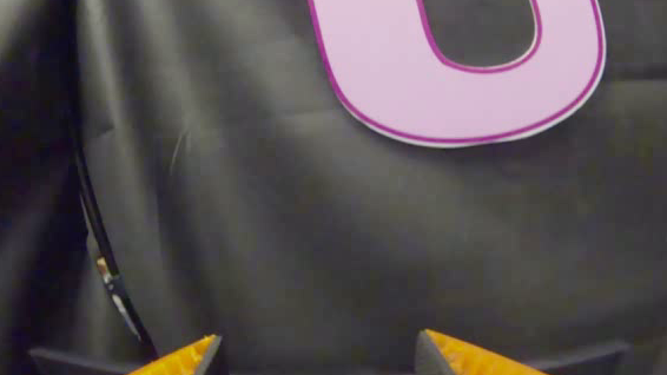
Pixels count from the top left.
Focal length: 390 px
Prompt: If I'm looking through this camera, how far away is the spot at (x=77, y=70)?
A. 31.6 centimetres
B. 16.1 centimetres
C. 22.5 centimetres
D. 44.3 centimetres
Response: A

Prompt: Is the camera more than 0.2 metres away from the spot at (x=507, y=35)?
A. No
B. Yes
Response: B

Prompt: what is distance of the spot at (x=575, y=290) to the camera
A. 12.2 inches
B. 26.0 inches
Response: A

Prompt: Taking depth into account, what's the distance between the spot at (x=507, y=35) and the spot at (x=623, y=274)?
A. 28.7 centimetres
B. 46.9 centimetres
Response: A

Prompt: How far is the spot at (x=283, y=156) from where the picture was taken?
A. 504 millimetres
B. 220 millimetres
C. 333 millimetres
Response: C

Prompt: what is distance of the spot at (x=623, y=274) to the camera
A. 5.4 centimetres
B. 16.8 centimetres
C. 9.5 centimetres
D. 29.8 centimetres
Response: D

